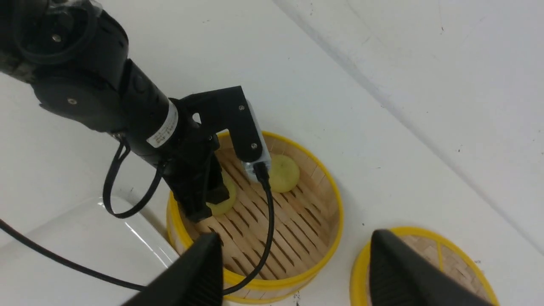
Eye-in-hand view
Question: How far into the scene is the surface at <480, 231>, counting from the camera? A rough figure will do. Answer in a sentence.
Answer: The range from the camera to the surface at <480, 231> is 64 centimeters.

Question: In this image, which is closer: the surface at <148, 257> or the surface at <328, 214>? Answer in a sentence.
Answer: Comparing how far the surface at <148, 257> and the surface at <328, 214> are from the camera, the nearer is the surface at <148, 257>.

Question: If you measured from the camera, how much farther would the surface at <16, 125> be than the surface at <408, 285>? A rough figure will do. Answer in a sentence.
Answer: The range offset of the surface at <16, 125> beyond the surface at <408, 285> is 44 centimeters.

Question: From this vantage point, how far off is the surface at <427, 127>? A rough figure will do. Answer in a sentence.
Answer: Measured from the camera, the surface at <427, 127> is 74 centimeters away.

